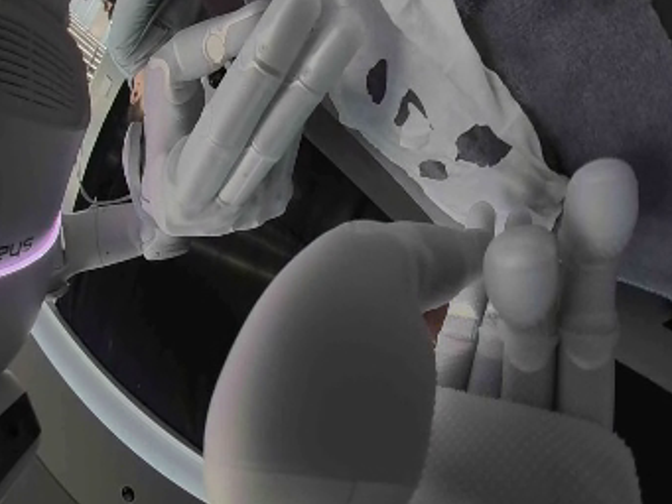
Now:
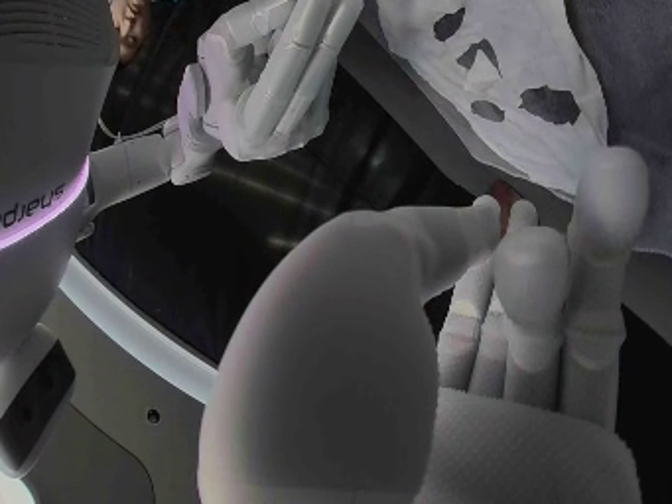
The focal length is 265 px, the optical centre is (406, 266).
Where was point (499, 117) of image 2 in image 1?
[443, 174]
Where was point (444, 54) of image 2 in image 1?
[383, 117]
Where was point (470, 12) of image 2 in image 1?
[391, 64]
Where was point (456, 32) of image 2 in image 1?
[386, 90]
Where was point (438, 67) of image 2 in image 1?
[382, 133]
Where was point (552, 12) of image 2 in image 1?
[454, 35]
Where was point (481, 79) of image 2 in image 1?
[416, 134]
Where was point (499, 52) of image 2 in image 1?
[424, 100]
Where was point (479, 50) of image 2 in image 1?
[409, 103]
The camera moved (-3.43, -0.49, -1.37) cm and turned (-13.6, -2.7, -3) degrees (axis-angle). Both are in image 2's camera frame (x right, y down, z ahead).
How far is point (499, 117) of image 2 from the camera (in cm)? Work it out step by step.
In image 1: (443, 174)
Lens distortion: too large to triangulate
Depth ≈ 19.9 cm
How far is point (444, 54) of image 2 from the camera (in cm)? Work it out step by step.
In image 1: (383, 117)
Lens distortion: too large to triangulate
Depth ≈ 18.6 cm
